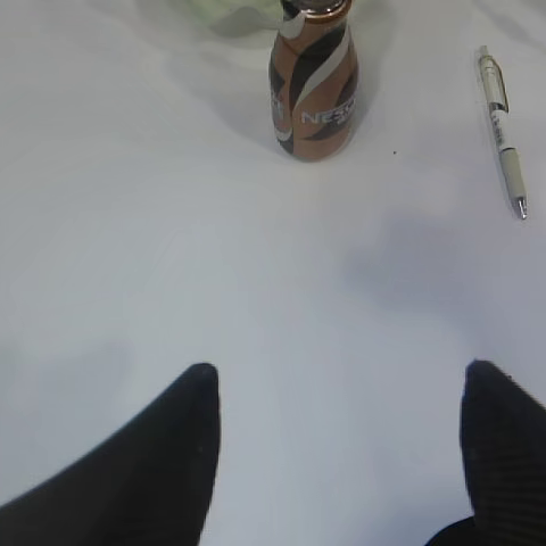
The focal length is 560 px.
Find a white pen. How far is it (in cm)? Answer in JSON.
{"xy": [493, 79], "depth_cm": 43.8}
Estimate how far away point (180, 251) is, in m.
0.387
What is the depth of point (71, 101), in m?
0.417
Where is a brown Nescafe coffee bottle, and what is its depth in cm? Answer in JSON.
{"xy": [313, 67], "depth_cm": 31.0}
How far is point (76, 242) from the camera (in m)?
0.385
